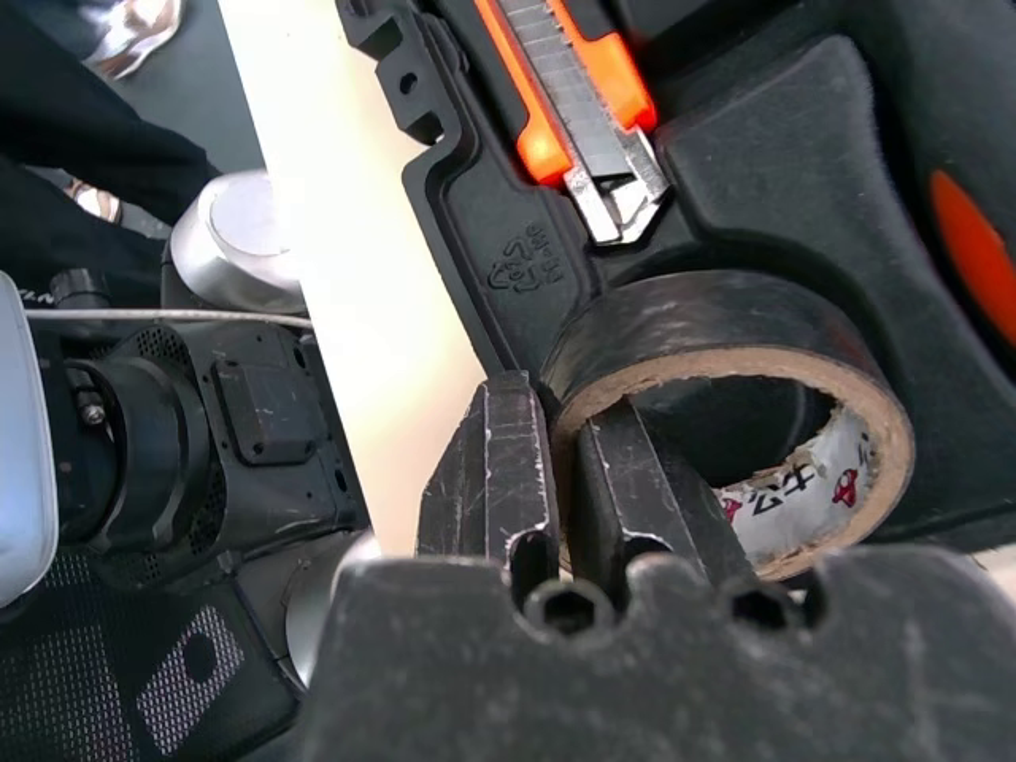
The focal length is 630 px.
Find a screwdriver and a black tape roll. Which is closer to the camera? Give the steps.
Screwdriver: at (551, 59), depth ≈ 12.5 cm
Black tape roll: at (718, 324), depth ≈ 7.6 cm
Depths: 7.6 < 12.5
Closer to the camera: black tape roll
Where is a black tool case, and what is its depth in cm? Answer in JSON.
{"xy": [781, 135], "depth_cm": 10.2}
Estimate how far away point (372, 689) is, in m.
0.043
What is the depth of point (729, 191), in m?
0.106
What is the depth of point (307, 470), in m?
0.281
